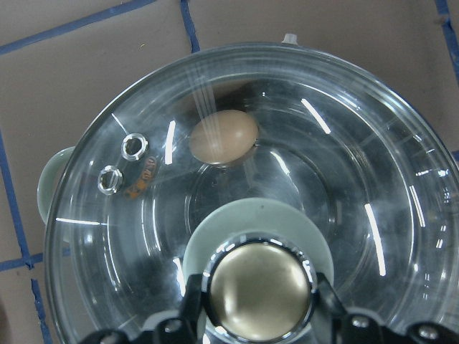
Please tell me the depth of the brown egg as seen from the camera. Give it in metres. -> 0.260 m.
I'm wondering whether the brown egg is less wide than 0.03 m. Reply YES or NO. -> NO.
